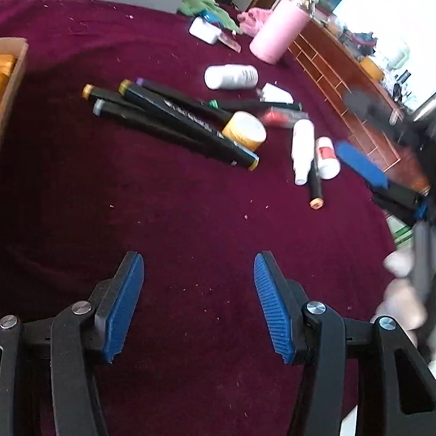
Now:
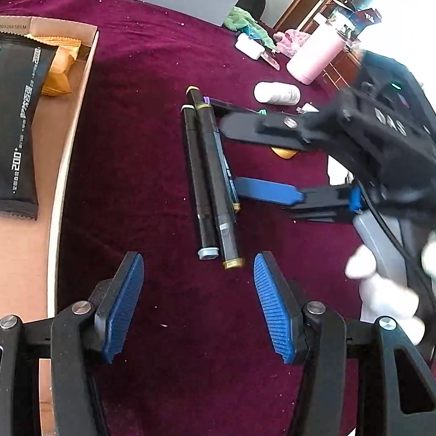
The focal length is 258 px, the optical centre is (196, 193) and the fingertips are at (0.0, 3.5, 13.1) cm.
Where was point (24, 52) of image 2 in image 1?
out of view
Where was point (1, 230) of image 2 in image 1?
out of view
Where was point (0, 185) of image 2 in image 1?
out of view
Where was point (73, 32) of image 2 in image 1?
[6, 49]
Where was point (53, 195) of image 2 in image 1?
out of view
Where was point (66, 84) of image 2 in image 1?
out of view
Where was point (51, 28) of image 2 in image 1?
out of view
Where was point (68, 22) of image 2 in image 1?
[0, 39]
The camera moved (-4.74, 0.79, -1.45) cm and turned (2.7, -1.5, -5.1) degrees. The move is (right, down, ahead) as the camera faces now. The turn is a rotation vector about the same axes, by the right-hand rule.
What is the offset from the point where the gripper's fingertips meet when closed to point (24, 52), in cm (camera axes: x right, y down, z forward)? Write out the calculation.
Same point in image 1: out of view, so can't triangulate
Depth by eye: about 12.7 cm
Right of the camera: about -11.7 cm
Down from the camera: about -9.6 cm
From the fingertips = (right, down, depth) - fingertips = (-11.7, -9.6, 12.7) - (0.0, 3.5, 13.1) = (-11.7, -13.1, -0.4) cm
Between the fingers? no
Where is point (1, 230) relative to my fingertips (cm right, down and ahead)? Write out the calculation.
Same point in image 1: out of view, so can't triangulate
Depth by eye: about 11.7 cm
Right of the camera: about -11.3 cm
Down from the camera: about 2.2 cm
From the fingertips = (right, down, depth) - fingertips = (-11.3, 2.2, 11.7) - (0.0, 3.5, 13.1) = (-11.3, -1.3, -1.4) cm
Between the fingers? no
